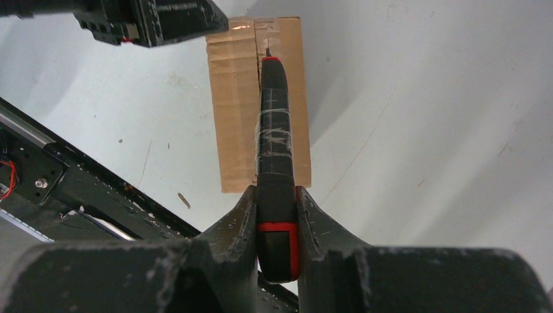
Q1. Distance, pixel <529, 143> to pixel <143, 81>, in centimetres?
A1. about 60.1 cm

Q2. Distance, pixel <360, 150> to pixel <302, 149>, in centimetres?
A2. about 17.9 cm

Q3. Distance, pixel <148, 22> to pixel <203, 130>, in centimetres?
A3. about 22.7 cm

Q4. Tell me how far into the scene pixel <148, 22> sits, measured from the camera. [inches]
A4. about 7.5 in

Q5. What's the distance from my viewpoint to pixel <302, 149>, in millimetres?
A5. about 282 mm

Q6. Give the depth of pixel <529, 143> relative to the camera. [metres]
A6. about 0.446 m

